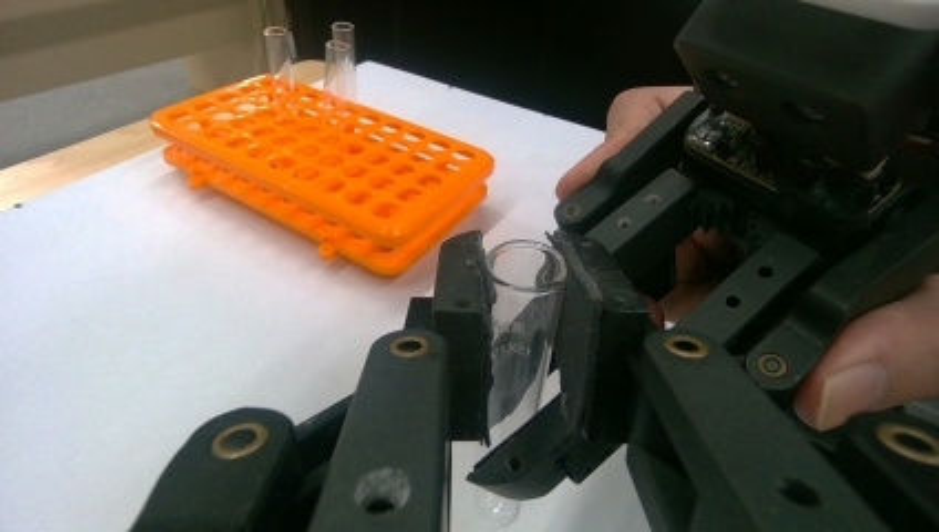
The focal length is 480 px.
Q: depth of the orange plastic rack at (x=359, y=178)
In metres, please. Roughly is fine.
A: ~0.32 m
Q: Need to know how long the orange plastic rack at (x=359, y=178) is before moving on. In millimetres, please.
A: ~248 mm
